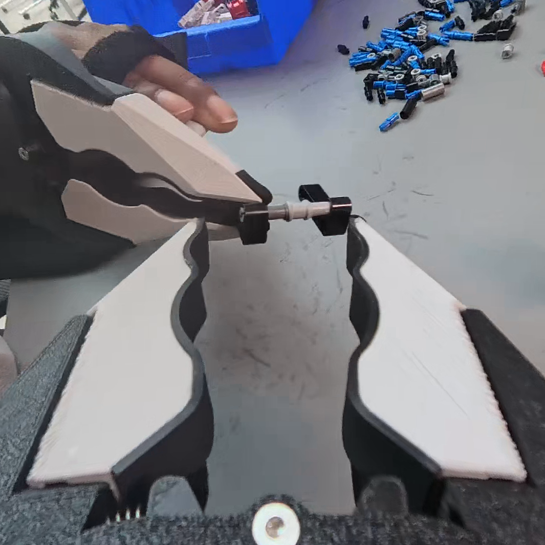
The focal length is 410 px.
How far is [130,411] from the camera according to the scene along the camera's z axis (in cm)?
7.2

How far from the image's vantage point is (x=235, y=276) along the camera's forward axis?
266 millimetres

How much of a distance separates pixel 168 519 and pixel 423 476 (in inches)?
1.50

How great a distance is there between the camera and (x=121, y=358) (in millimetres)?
82

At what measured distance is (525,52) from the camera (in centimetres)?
29.8

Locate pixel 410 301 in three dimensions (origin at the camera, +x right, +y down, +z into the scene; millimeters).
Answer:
(32, 7, 96)

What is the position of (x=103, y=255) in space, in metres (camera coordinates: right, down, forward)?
(-0.128, -0.013, 0.315)

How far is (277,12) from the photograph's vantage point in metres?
0.387

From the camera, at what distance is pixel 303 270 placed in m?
0.249

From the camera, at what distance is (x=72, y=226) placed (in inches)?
8.02

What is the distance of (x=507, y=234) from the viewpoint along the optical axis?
217 mm

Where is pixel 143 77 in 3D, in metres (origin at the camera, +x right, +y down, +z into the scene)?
(-0.062, -0.094, 0.197)

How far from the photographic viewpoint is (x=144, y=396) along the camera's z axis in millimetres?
74

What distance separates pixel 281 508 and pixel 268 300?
0.616 ft
